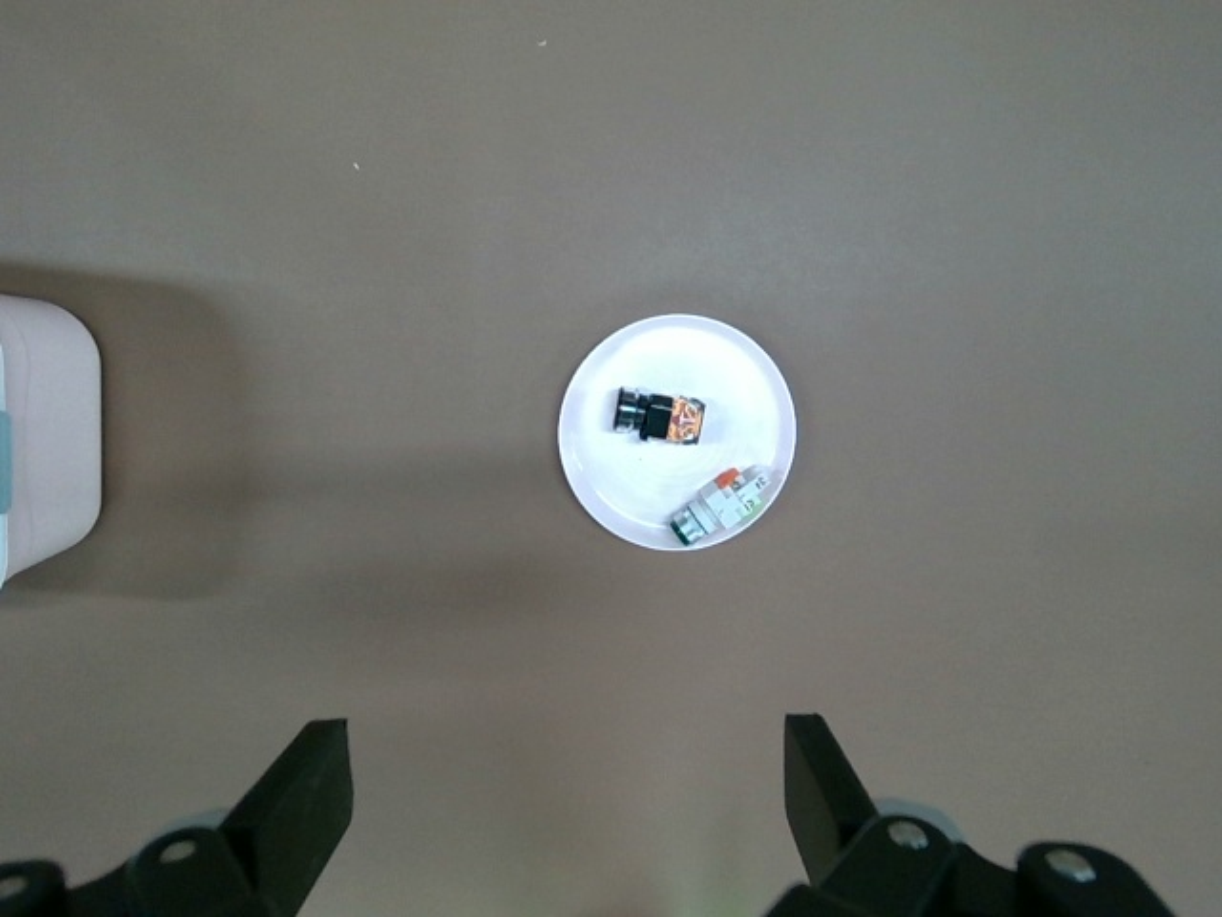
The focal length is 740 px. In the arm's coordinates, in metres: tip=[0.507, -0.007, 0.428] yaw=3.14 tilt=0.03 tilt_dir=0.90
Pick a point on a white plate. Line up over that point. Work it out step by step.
White plate: pixel (631, 482)
Going straight down, the gripper lands at: (605, 461)
Error right in the picture: about 0.020 m
Error up in the picture: about -0.017 m
Picture right, in the arm's axes = (cos(yaw), sin(yaw)) = (cos(3.14), sin(3.14)) = (-1.000, 0.002)
Picture up, in the arm's axes = (-sin(yaw), cos(yaw)) = (-0.002, -1.000)
Move = error right * picture right + error up * picture up = 0.020 * (-1.000, 0.002) + (-0.017) * (-0.002, -1.000) = (-0.020, 0.017) m
Target = tip + move = (0.507, -0.007) + (-0.020, 0.017) = (0.487, 0.010) m
Length of the move = sqrt((-0.020)^2 + 0.017^2) = 0.026 m
Already lined up (within 0.02 m)? 0.026 >= 0.02, so no
